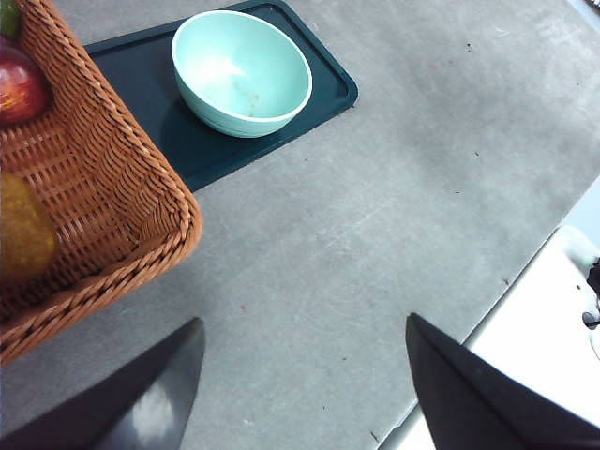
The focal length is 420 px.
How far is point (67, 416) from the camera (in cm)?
7.5
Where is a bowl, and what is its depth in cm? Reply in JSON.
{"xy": [242, 75], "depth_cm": 42.4}
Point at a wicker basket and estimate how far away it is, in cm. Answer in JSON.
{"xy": [127, 217], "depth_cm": 31.8}
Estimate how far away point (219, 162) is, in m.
0.381
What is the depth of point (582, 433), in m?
0.068
